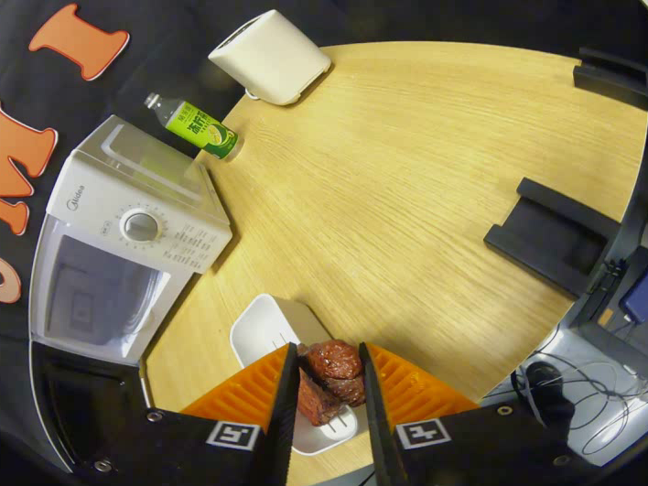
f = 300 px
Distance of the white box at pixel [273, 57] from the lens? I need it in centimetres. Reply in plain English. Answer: The white box at pixel [273, 57] appears at a camera distance of 32.3 centimetres.
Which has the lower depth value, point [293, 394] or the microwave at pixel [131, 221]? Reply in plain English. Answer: Measured from the camera, the closer of point [293, 394] and the microwave at pixel [131, 221] is point [293, 394].
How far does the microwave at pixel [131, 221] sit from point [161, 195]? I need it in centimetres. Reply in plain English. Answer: The Euclidean distance from point [161, 195] to the microwave at pixel [131, 221] measures 4.9 centimetres.
